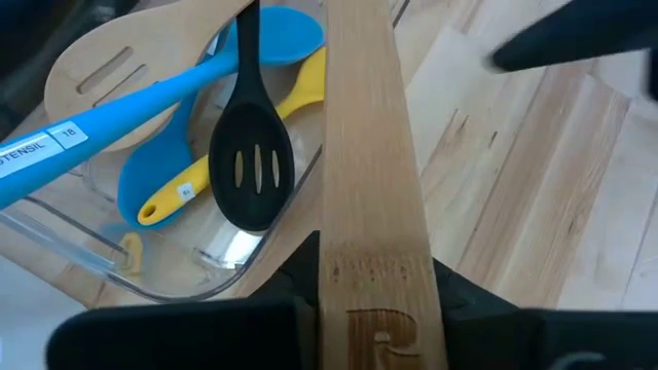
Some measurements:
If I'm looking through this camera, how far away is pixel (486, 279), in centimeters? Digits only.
24.1
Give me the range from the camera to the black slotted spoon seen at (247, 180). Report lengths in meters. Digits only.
0.219
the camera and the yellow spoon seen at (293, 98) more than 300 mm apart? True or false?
False.
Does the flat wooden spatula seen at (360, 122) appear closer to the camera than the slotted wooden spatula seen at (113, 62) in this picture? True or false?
True.
